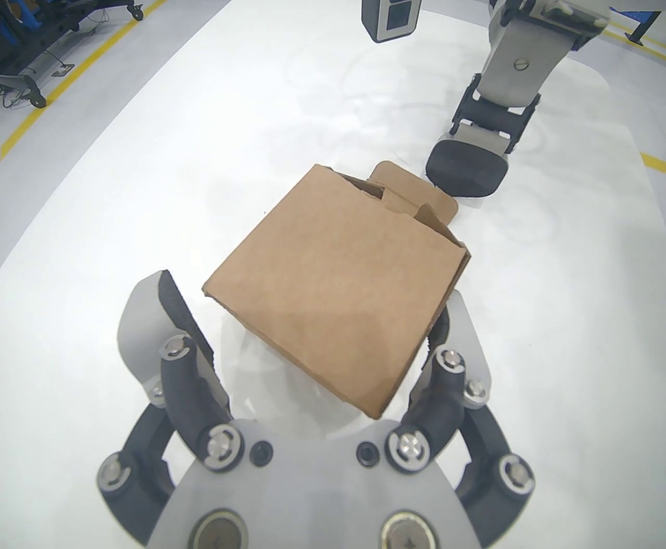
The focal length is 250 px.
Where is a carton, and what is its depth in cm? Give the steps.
Position in the image: (339, 290)
Opposite edges: (263, 218), (424, 338)
Size in the image = sqrt((424 - 263)^2 + (338 - 218)^2) = 201 px
Real size ≈ 8.2 cm
Depth = focal length * real size / size in the image = 250 * 8.2 / 201 = 10.2 cm
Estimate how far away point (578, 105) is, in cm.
28.5
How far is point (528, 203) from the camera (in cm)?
22.0
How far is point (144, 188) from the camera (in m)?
0.208
